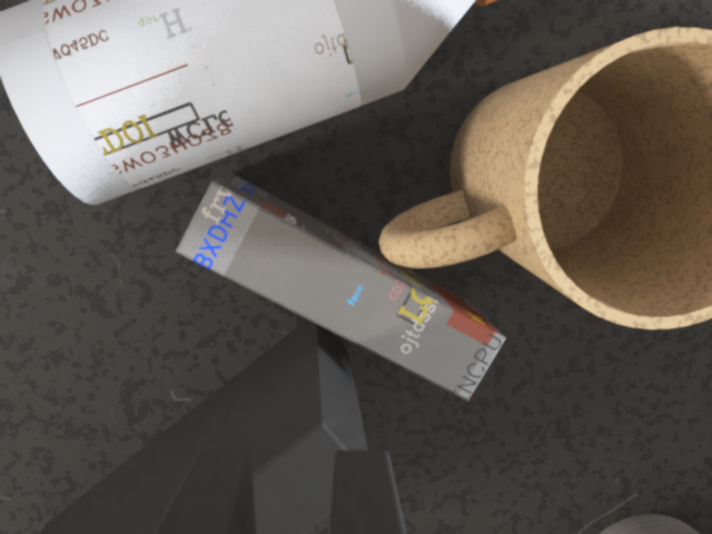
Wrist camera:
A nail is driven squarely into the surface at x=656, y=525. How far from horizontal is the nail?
~7 deg
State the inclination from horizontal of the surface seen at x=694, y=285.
~88 deg
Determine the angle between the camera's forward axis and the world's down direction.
~11 deg
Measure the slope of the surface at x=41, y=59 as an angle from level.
~15 deg
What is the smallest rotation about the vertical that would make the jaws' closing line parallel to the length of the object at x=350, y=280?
~29 deg
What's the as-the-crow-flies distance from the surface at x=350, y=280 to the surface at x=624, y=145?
~0.12 metres
